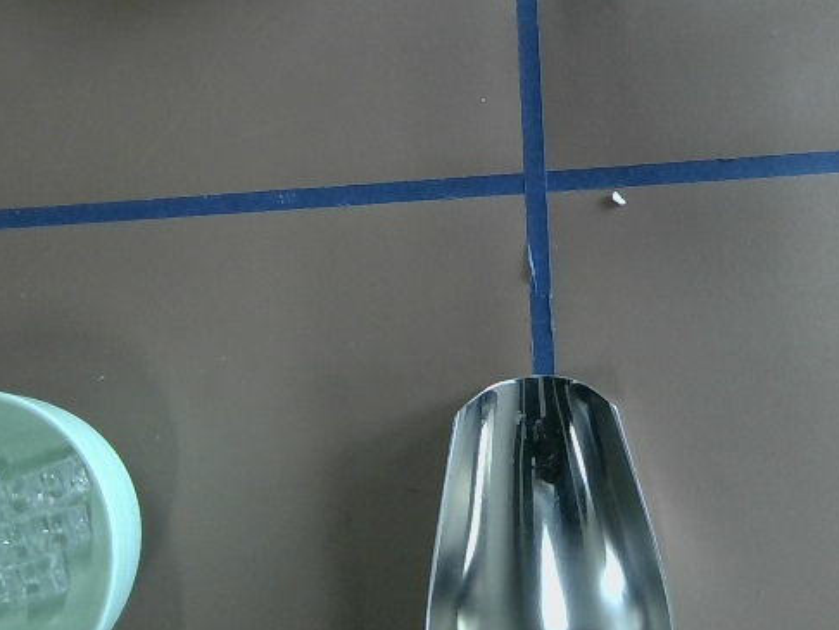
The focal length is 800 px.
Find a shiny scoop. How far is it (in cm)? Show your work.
Pixel: (551, 525)
Endpoints: (441, 510), (646, 510)
Span in pixels = 646 − 441 = 205 px
Actual span ≈ 8.6 cm
Distance = focal length × actual span / span in pixels = 800 × 8.6 / 205 = 33.6 cm
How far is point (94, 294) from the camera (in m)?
0.39
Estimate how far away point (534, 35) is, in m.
0.38
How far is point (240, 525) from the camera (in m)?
0.37
